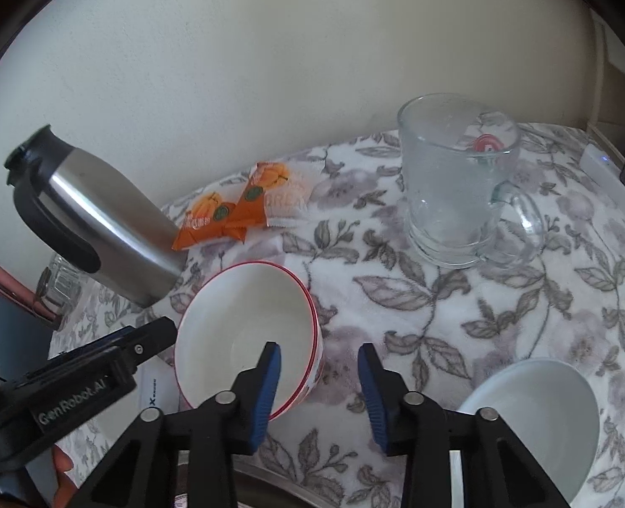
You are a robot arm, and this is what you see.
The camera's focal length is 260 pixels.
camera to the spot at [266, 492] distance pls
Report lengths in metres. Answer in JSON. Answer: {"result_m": 0.10}
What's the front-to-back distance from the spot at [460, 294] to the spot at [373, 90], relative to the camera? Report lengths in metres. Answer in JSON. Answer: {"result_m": 0.13}
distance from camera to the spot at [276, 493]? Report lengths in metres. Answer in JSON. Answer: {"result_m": 0.10}
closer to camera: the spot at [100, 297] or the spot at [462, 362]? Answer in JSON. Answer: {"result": "spot at [462, 362]"}
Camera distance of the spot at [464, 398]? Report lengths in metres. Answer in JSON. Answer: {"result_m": 0.13}
